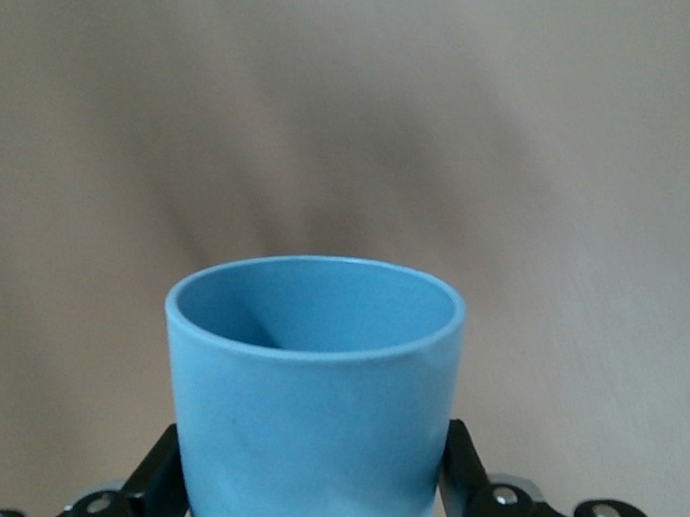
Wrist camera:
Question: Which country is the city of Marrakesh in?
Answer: Morocco

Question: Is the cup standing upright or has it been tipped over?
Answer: It is upright, with its open rim facing up.

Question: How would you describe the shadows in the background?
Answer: Soft and blurry.

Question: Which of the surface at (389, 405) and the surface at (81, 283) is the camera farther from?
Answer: The surface at (81, 283)

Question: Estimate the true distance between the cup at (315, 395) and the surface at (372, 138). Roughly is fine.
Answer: 23cm

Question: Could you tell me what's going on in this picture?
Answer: A plain blue cup sits between two black gripper fingers fitted with metal screws. Behind it is a bare, greyish-beige surface with soft shadows across it.

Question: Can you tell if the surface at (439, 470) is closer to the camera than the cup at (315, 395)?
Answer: No

